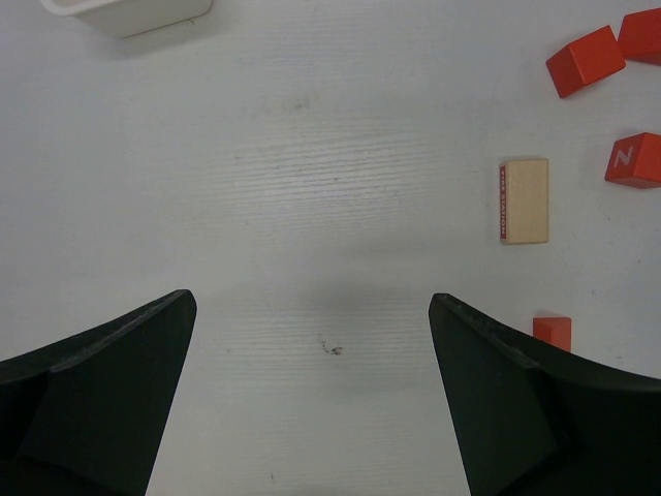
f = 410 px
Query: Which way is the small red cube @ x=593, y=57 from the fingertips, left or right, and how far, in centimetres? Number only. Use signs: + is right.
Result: 17.7
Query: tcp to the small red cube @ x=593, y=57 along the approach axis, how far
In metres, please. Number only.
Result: 0.182
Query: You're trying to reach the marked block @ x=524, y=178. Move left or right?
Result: right
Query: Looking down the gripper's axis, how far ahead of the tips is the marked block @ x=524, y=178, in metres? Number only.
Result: 0.139
